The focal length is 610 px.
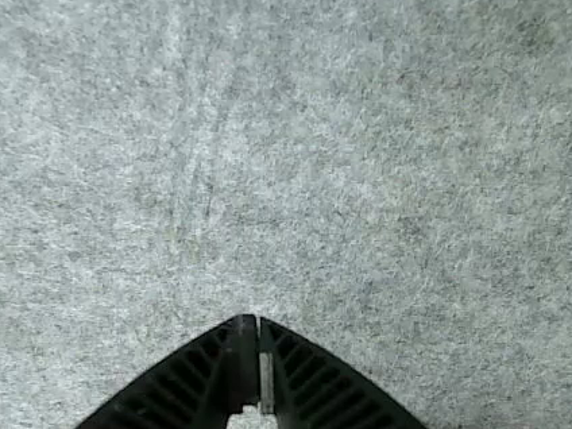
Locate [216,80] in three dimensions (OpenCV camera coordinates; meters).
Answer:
(-0.021, -0.041, 0.188)

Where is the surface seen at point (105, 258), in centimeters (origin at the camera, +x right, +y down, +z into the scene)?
(-6.4, 1.6, 21.7)

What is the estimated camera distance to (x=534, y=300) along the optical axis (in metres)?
0.23

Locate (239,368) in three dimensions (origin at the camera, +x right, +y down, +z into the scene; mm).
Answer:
(-9, 30, 120)

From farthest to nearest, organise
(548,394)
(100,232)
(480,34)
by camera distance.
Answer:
(548,394) → (100,232) → (480,34)

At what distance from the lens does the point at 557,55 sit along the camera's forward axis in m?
0.19

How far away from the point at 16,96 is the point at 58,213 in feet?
0.14

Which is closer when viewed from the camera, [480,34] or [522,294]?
[480,34]

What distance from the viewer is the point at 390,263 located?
0.722 feet

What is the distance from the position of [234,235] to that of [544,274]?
114 mm

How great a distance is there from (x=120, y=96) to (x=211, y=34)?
34mm

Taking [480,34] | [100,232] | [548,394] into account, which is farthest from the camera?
[548,394]

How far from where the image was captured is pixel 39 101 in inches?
7.49

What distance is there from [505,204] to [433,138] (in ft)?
0.12

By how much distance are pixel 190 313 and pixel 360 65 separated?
0.11 meters

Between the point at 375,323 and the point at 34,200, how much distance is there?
0.427 feet

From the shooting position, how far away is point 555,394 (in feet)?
0.82

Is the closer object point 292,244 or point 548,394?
point 292,244

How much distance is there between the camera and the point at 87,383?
0.800ft

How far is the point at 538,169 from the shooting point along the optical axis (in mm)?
205

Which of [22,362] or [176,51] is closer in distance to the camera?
[176,51]

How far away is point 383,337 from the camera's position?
0.24 metres

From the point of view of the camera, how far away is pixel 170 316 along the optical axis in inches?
9.01
